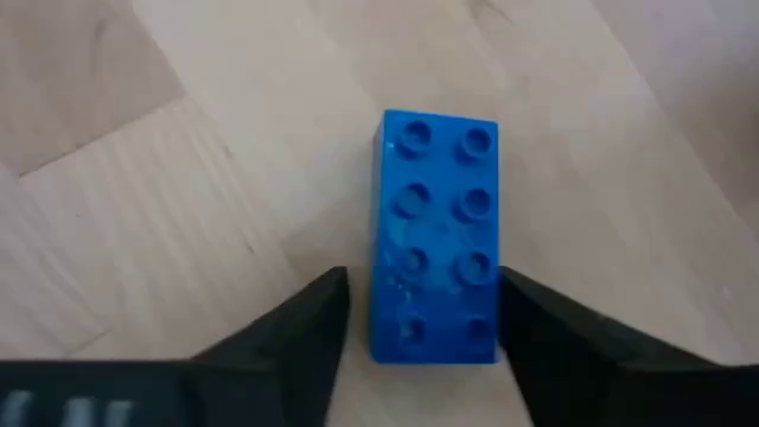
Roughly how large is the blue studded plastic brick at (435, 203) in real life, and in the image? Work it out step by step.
Physical span ≈ 5.9 cm
Edge pixels: (432, 362), (438, 115)
Span in pixels = √((438 - 432)² + (362 - 115)²) = 247 px
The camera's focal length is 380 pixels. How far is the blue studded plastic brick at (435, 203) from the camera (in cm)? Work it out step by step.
Depth = focal length · physical span / span in pixels = 380 · 5.9 / 247 = 9.1 cm
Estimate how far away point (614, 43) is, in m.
0.133
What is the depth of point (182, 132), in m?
0.102
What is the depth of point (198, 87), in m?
0.105
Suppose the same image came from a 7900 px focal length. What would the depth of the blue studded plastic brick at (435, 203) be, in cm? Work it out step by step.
Depth = focal length · physical span / span in pixels = 7900 · 5.9 / 247 = 188.7 cm
